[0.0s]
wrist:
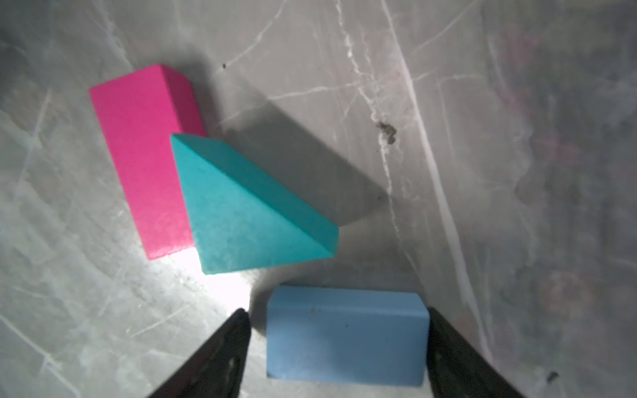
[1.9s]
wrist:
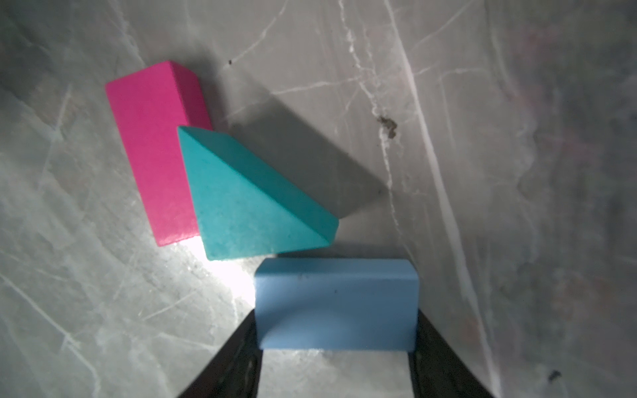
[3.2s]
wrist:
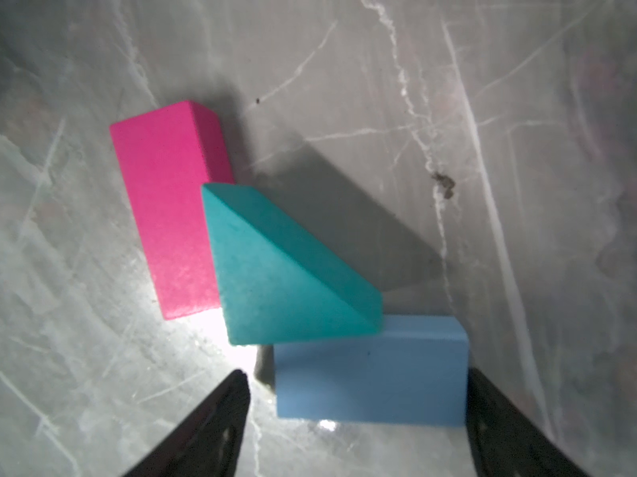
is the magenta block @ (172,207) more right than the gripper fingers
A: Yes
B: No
B: No
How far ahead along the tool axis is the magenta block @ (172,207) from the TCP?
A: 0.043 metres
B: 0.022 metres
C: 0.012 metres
C: 0.012 metres
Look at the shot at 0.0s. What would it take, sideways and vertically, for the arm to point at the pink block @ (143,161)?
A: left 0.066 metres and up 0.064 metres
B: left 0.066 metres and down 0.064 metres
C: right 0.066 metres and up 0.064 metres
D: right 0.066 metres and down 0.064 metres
A: left 0.066 metres and up 0.064 metres
